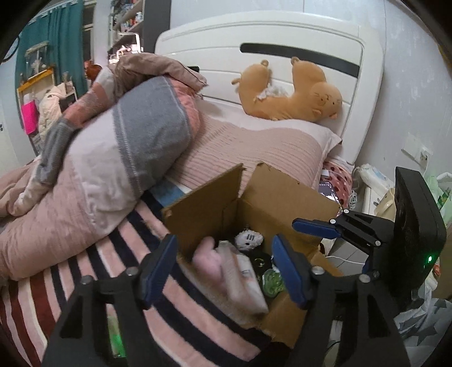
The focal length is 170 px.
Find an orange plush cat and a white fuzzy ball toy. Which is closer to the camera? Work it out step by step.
Orange plush cat: at (296, 96), depth ≈ 50.8 cm
White fuzzy ball toy: at (248, 240), depth ≈ 28.0 cm
Compare the depths: 28.0 < 50.8
Closer to the camera: white fuzzy ball toy
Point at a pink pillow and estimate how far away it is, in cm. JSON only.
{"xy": [254, 150], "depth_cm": 44.8}
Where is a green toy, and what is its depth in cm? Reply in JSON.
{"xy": [272, 284], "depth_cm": 22.6}
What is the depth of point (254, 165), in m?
0.391
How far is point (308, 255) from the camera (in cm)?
22.8
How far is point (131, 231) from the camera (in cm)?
35.0
